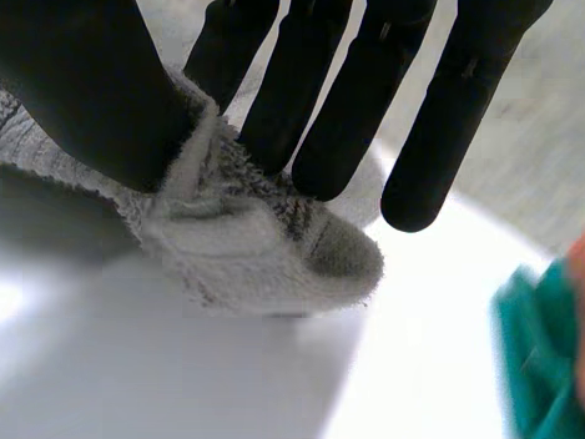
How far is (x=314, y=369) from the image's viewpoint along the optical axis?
16.9 centimetres

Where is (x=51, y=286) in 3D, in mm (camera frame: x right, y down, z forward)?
(-67, 19, 133)

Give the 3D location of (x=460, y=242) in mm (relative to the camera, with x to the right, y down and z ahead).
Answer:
(129, 18, 387)

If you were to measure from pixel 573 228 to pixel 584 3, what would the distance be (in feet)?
0.754

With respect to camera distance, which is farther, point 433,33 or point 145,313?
point 433,33

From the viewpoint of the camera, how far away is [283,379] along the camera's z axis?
156 millimetres

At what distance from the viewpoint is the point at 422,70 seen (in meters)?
0.558

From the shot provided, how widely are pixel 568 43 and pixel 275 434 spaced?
0.520 m

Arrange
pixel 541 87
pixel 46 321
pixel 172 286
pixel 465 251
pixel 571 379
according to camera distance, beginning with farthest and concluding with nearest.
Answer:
pixel 541 87
pixel 465 251
pixel 571 379
pixel 172 286
pixel 46 321

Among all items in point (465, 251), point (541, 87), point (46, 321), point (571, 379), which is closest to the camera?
point (46, 321)

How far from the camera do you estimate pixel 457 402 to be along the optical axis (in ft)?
0.666

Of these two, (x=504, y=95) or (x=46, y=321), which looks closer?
(x=46, y=321)

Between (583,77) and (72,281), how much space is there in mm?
539

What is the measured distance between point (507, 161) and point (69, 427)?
1.779 feet

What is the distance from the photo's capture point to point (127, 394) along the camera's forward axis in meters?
0.121

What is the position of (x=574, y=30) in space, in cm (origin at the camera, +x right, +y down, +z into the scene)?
(27.8, -18.7, 50.1)

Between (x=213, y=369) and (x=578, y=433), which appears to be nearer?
(x=213, y=369)

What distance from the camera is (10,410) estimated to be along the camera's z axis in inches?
4.02

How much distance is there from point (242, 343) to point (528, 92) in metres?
0.486

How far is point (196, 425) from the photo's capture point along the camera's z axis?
125mm

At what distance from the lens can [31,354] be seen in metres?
0.114

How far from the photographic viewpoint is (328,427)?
0.498 ft

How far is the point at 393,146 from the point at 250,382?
1.582 ft
